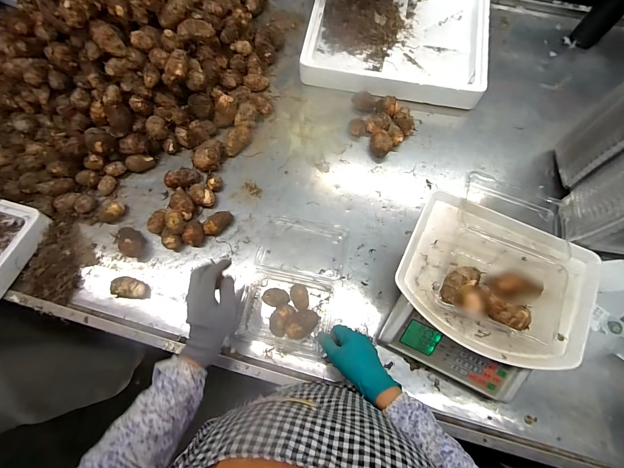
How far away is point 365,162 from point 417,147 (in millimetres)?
133

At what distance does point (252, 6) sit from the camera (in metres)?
0.837

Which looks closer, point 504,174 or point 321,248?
point 321,248

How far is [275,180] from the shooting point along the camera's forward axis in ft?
2.253

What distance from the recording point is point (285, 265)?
0.621 meters

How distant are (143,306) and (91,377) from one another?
2.572ft

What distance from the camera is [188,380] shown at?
1.389ft

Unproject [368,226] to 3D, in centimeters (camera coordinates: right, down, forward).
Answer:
(12.4, -1.7, 65.5)

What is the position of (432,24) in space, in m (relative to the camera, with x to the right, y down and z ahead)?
(0.330, -0.573, 0.818)

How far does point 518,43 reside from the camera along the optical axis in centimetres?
83.6

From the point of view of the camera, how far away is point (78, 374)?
3.421ft

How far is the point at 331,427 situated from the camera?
0.296 meters

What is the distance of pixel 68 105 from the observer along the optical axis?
0.659 meters

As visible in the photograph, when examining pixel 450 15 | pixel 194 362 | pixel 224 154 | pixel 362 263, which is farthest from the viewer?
pixel 450 15

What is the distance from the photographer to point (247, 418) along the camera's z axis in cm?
30.0

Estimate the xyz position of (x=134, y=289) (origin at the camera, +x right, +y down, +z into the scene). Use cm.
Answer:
(-35.5, 11.2, 59.9)

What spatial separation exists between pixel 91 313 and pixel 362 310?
55.0 centimetres

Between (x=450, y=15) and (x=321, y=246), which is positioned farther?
(x=450, y=15)

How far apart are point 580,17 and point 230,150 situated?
100.5 cm

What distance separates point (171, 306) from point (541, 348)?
0.662m

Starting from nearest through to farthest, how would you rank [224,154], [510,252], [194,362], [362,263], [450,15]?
[194,362]
[510,252]
[362,263]
[224,154]
[450,15]

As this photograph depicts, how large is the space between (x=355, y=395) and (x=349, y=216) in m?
0.361

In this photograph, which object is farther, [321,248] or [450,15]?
[450,15]
